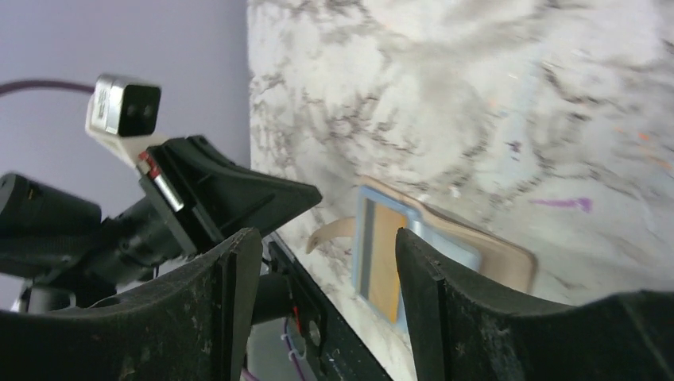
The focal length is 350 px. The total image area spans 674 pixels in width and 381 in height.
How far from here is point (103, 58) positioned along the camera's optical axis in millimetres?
532

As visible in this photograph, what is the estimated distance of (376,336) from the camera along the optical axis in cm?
30.2

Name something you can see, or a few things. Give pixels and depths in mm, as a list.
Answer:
- holder [493, 254]: 183 mm

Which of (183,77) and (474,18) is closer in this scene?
(474,18)

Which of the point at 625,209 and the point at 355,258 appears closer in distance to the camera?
the point at 625,209

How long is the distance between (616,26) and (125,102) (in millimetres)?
284

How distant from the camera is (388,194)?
0.859 ft

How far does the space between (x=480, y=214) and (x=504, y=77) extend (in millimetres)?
72

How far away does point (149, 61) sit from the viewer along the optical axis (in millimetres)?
560

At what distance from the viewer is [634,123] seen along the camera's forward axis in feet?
0.403

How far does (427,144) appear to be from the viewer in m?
0.220

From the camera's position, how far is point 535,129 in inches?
6.13

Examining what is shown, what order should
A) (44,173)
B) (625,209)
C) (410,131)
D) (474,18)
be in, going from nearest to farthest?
(625,209) < (474,18) < (410,131) < (44,173)

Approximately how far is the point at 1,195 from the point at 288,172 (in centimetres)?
27.8

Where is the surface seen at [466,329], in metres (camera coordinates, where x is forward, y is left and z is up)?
(0.065, -0.024, -0.026)

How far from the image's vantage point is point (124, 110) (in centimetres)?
24.8

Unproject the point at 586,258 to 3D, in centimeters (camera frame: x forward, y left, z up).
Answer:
(14.2, -10.3, -2.7)

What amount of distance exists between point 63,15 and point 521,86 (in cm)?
62.7
